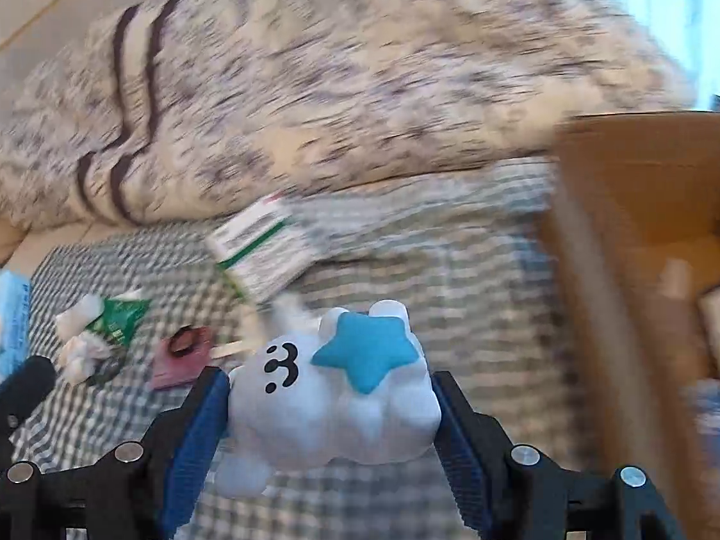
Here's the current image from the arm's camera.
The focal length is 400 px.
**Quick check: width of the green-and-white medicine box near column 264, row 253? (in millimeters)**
82 millimeters

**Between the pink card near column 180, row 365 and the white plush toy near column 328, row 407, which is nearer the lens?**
the white plush toy

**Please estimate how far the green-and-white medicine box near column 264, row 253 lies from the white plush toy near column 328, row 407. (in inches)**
10.8 inches

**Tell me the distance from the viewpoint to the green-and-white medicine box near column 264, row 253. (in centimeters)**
36.1 centimeters

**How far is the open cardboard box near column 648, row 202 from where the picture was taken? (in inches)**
10.2 inches

